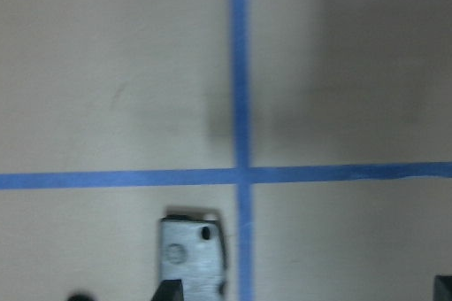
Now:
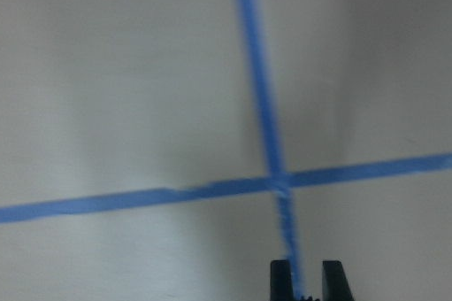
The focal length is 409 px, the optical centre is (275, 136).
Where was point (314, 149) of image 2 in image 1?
out of view
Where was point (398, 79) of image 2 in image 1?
out of view
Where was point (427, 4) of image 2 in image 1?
out of view
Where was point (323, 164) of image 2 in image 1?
out of view
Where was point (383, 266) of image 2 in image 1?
out of view
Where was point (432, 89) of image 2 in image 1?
out of view
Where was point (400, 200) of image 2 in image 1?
out of view
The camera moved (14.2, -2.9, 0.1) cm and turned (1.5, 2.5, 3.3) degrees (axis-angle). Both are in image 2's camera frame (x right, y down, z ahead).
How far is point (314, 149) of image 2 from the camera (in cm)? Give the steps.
Same point in image 1: out of view, so can't triangulate
Depth ≈ 24.8 cm
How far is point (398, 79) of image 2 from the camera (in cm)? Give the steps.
Same point in image 1: out of view, so can't triangulate
Depth ≈ 24.2 cm
